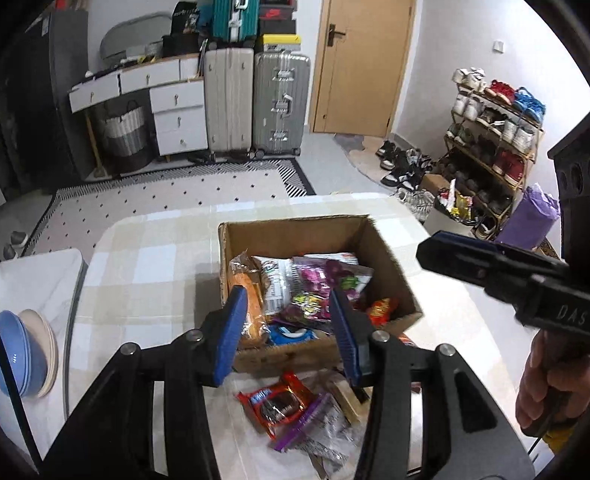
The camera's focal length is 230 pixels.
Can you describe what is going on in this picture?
Black gripper arms with blue tips reach towards an open box of packaged snacks on a checked tablecloth, in a room with suitcases, drawers and shoes behind.
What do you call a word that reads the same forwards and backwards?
A palindrome
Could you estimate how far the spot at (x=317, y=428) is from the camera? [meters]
~0.192 metres
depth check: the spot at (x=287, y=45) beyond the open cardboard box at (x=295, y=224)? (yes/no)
yes
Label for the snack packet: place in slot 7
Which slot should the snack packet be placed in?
Slot 7
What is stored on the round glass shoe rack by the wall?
Shoes, but the rack isn't round; it has straight, rectangular shelves.
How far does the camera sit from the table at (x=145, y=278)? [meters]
~0.329 metres
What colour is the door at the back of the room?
Light brown
